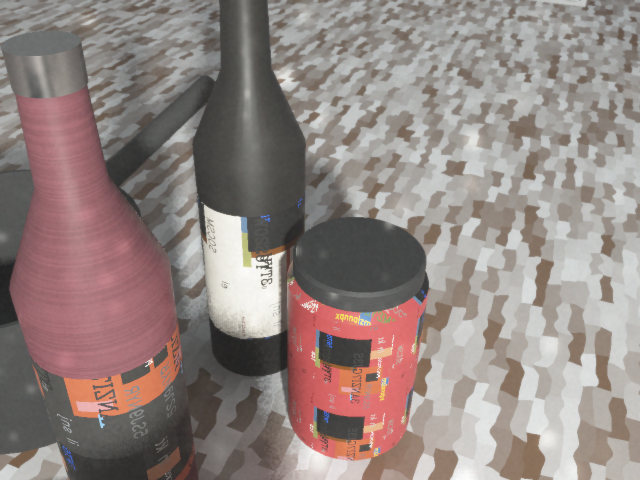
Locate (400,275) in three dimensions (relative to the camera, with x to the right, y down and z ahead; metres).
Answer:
(0.047, 0.021, 0.393)

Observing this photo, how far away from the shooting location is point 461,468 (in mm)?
462

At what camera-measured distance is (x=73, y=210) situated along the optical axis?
29.1 cm

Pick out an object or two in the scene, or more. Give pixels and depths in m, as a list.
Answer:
- jar (354, 335): 0.391 m

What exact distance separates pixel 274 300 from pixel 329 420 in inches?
3.81

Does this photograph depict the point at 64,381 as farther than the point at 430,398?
No

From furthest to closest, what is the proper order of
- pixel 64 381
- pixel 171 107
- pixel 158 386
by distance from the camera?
pixel 171 107 → pixel 158 386 → pixel 64 381

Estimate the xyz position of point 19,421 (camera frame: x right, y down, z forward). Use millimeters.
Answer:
(-201, 121, 447)

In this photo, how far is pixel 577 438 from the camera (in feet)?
1.592

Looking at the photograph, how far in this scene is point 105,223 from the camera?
299 mm

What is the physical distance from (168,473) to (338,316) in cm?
13.3

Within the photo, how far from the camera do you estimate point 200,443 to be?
0.474 m

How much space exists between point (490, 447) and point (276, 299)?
0.609 feet

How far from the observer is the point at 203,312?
58.7 centimetres

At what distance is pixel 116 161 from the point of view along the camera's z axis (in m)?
0.562

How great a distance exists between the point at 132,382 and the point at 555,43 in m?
1.088

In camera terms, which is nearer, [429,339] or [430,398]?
[430,398]

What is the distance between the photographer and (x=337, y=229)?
431 mm
